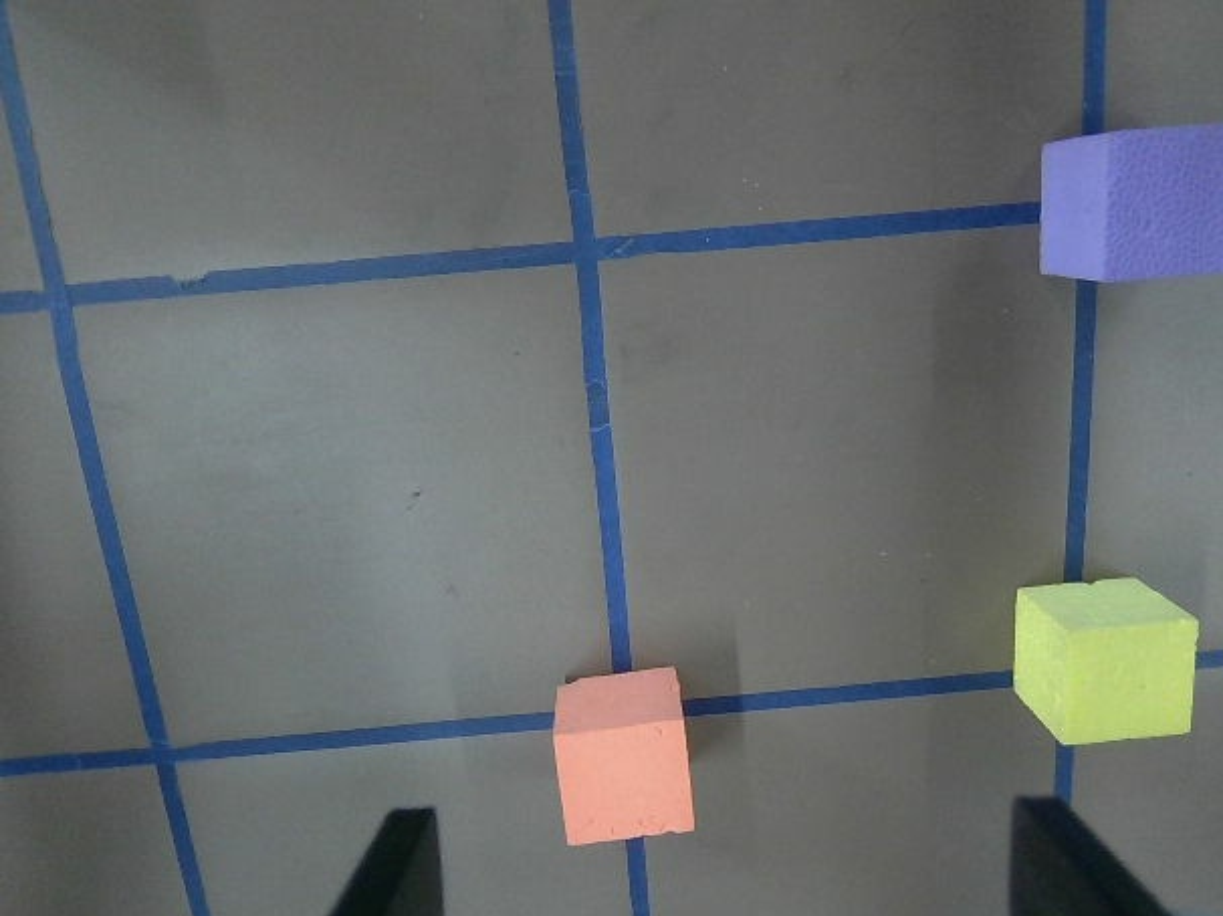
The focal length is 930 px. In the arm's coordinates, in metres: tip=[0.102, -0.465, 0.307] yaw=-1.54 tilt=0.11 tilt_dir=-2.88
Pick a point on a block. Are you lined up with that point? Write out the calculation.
Block: pixel (1151, 202)
Going straight down, the gripper lands at: (660, 477)
Gap right in the image ~ 0.200 m
Gap up in the image ~ 0.123 m
Image right, in the arm's axes = (cos(yaw), sin(yaw)) = (cos(-1.54), sin(-1.54)) = (0.031, -1.000)
Image up, in the arm's axes = (-sin(yaw), cos(yaw)) = (1.000, 0.031)
Move = gap right * image right + gap up * image up = 0.200 * (0.031, -1.000) + 0.123 * (1.000, 0.031) = (0.129, -0.196) m
New position = tip + move = (0.102, -0.465) + (0.129, -0.196) = (0.231, -0.661) m
Distance to move = sqrt(0.129**2 + (-0.196)**2) = 0.235 m
Lined up (within 0.02 m)? 0.235 >= 0.02, so no
